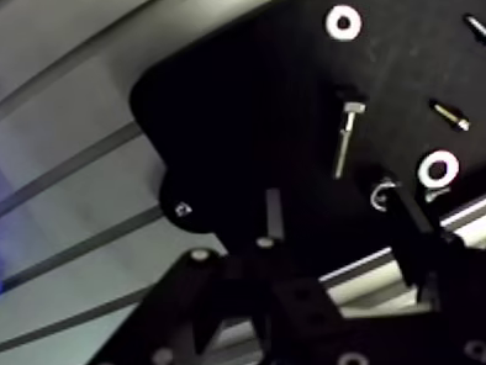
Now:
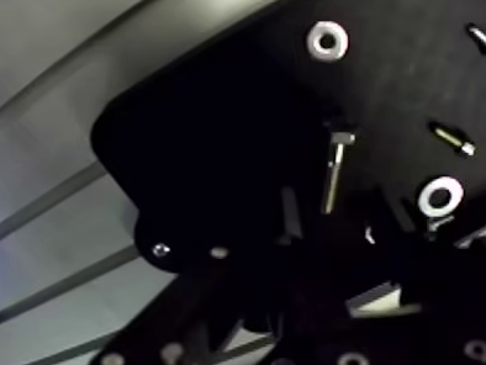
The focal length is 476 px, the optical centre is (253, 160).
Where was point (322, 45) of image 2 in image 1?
[339, 25]
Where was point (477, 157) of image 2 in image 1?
[472, 133]
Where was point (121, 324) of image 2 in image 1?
[137, 287]
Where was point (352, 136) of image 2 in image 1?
[362, 106]
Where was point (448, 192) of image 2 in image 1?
[445, 165]
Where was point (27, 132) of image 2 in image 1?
[65, 95]
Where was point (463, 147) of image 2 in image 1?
[459, 123]
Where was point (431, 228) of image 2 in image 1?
[428, 199]
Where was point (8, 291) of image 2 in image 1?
[28, 253]
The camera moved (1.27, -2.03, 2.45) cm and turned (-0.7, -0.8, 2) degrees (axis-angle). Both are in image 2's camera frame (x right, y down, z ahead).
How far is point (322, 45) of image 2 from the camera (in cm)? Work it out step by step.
Match in image 1: (339, 25)
Lens distortion: too large to triangulate
Depth by eye ≈ 19.6 cm
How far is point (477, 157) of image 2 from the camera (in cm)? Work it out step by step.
Match in image 1: (472, 133)
Lens distortion: too large to triangulate
Depth by eye ≈ 22.0 cm
